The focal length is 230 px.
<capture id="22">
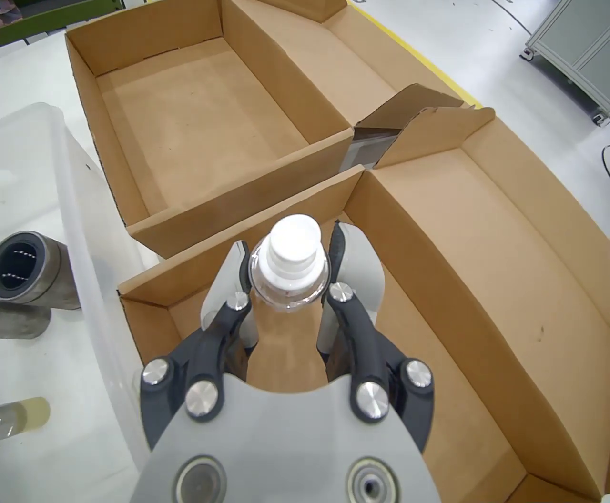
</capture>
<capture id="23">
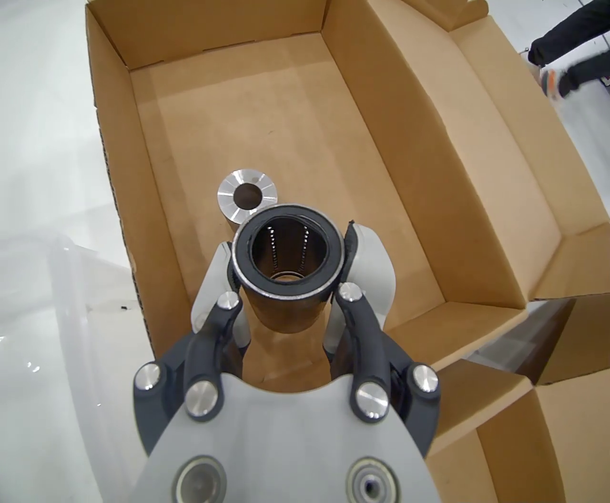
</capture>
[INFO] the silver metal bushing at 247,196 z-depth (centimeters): 14.8
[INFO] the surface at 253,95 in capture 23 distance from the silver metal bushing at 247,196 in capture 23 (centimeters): 12.7
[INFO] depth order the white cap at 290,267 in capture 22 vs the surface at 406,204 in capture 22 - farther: surface at 406,204 in capture 22
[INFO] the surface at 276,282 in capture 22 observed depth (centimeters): 9.8
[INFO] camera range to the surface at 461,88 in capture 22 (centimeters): 132.8
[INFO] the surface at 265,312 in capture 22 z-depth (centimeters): 21.0
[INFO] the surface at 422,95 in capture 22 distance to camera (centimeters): 20.5
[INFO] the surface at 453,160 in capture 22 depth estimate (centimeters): 26.4
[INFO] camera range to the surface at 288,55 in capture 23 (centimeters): 22.3
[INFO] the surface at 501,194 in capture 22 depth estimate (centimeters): 27.1
